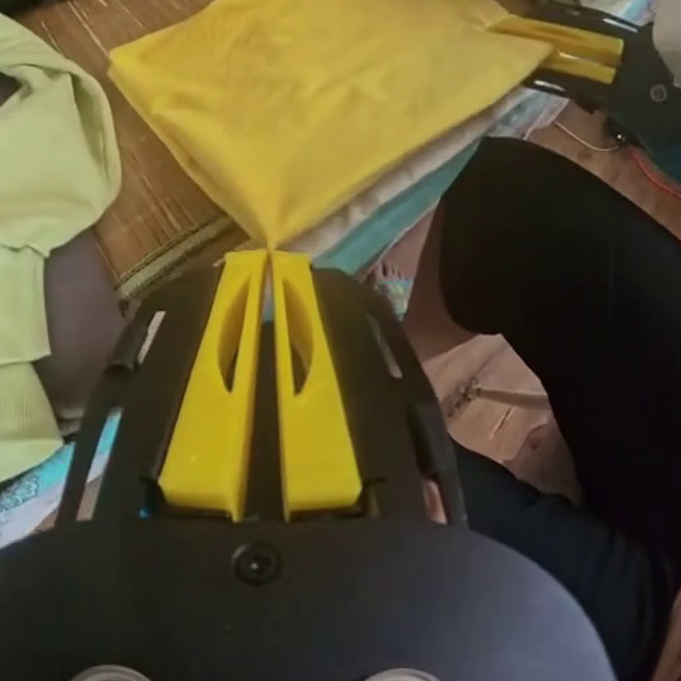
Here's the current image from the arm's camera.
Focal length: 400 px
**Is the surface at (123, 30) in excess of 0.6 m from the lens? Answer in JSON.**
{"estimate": false}

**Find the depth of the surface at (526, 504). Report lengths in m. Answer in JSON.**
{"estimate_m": 0.264}

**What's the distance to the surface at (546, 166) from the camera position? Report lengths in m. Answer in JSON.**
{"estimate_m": 0.301}

